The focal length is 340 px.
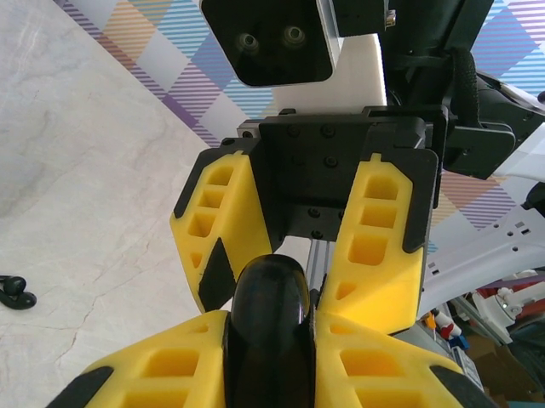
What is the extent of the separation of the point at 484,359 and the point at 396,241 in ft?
9.872

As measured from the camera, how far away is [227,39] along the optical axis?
0.122 metres

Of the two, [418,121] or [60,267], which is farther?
[60,267]

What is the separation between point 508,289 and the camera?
1.260 m

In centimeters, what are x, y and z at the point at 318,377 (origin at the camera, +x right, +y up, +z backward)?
(0.9, -3.2, -6.1)

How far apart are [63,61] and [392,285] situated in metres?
0.609

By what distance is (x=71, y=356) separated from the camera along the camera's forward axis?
283 millimetres

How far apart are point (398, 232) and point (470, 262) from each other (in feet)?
1.193

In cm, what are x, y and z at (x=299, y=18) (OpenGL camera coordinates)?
(1.0, 6.2, -10.9)

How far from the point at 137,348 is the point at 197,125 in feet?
2.345

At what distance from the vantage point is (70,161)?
41.0cm

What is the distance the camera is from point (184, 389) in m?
0.056

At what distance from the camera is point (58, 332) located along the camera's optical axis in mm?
287

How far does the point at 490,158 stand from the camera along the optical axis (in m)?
0.219

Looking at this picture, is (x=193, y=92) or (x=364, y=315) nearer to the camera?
(x=364, y=315)

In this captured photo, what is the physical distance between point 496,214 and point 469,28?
25.05 inches

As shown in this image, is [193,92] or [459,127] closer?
[459,127]

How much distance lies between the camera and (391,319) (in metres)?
0.103

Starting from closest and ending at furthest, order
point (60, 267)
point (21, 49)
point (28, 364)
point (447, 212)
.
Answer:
1. point (28, 364)
2. point (60, 267)
3. point (21, 49)
4. point (447, 212)

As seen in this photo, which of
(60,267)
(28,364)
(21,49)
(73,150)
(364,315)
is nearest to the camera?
(364,315)

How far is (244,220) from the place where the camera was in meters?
0.139

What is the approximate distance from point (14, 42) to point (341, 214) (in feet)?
1.818

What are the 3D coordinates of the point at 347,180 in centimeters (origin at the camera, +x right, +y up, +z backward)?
(3.7, 1.1, -15.5)
